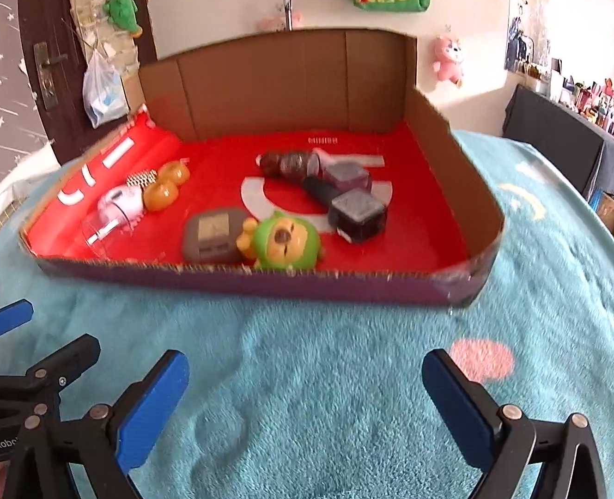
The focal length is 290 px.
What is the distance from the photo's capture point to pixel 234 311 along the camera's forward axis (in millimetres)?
165

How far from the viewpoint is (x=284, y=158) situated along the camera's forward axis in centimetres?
25.1

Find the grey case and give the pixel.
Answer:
[209, 234]

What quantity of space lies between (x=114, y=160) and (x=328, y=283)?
313mm

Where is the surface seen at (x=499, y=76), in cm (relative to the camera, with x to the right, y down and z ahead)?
(97.2, -90.9, 99.0)

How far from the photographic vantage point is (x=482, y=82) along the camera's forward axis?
1.041 m

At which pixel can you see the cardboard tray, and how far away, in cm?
[257, 283], 14.8 cm

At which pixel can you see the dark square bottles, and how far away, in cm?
(357,216), 18.7 cm

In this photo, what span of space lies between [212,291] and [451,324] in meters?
0.148

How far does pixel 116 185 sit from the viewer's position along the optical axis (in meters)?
0.263

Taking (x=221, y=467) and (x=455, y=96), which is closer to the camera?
(x=221, y=467)

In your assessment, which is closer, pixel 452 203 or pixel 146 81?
pixel 452 203

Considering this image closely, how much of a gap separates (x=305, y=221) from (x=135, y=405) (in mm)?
135

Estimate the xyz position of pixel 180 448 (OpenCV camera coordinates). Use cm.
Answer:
(-6.4, 9.8, 10.5)

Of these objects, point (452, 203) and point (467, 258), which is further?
point (452, 203)

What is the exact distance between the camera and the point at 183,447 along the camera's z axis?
106 millimetres

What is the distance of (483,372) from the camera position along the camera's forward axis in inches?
4.89

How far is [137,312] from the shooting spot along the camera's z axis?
16.7 cm

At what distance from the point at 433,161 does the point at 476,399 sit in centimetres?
19.4

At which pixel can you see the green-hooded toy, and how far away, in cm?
(284,240), 15.8 cm

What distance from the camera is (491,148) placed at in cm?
33.9
